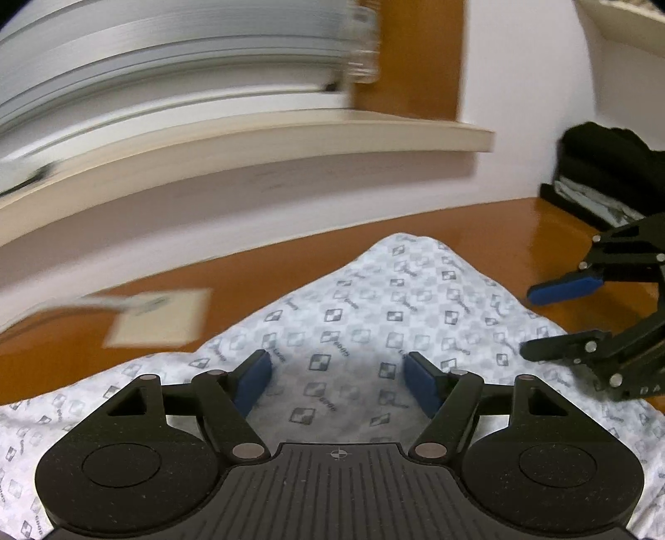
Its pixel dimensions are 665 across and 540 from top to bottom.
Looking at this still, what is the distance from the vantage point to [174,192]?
0.662 feet

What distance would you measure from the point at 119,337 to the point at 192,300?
0.199 feet

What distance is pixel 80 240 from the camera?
0.17 metres

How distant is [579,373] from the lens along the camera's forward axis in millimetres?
146

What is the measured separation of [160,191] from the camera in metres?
0.20

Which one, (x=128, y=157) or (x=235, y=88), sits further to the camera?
(x=235, y=88)

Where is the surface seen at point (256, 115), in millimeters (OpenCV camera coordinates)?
(-74, -150, 239)

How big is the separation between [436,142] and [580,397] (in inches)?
9.24

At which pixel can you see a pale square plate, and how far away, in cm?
(162, 318), 18.7 cm

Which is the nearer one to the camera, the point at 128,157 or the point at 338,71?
the point at 128,157

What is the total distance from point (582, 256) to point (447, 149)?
21.2 cm

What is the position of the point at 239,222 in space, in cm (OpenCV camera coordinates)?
(-8.3, -5.2, 24.3)

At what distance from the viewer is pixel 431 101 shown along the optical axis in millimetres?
250

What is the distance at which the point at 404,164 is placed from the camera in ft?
0.96

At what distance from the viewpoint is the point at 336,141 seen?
8.12 inches

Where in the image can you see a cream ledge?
[291, 141]

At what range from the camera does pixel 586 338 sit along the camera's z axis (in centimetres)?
12.5

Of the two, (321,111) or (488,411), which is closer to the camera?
(488,411)

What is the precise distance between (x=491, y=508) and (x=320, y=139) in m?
0.22
